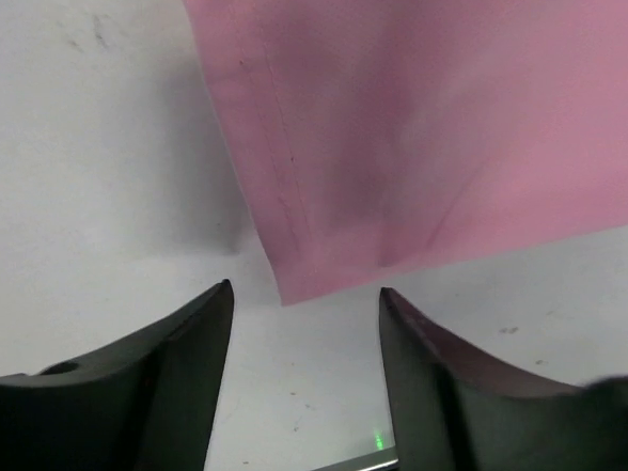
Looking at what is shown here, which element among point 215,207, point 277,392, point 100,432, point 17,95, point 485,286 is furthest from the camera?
point 277,392

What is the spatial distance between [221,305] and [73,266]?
0.231ft

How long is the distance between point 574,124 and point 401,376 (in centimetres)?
11.0

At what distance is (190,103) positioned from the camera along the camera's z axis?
0.129m

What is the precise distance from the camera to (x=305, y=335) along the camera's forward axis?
0.647 ft

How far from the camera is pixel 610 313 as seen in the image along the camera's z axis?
210 mm

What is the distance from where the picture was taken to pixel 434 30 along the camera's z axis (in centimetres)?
12.4

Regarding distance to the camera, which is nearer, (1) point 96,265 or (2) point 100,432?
(2) point 100,432

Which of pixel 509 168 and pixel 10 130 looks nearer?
pixel 10 130

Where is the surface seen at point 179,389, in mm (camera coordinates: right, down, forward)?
(-31, 35, 95)

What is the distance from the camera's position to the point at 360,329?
0.198 metres

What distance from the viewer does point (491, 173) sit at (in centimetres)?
15.4

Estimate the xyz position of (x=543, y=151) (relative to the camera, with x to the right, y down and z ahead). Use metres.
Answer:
(0.084, -0.031, 0.151)

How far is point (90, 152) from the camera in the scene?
13.5cm

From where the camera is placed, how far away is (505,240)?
0.572 ft

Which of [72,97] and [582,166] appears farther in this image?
[582,166]

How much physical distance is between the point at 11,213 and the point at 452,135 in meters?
0.154

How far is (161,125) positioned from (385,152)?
0.242 ft

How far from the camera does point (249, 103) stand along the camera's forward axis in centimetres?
13.1

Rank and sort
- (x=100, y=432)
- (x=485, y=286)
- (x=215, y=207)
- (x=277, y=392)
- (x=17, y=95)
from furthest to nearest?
(x=277, y=392) → (x=485, y=286) → (x=215, y=207) → (x=17, y=95) → (x=100, y=432)

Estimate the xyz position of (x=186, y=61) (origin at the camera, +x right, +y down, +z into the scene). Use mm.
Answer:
(-37, -50, 122)

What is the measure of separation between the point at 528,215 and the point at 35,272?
195 millimetres

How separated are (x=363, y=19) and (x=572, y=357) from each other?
0.216m
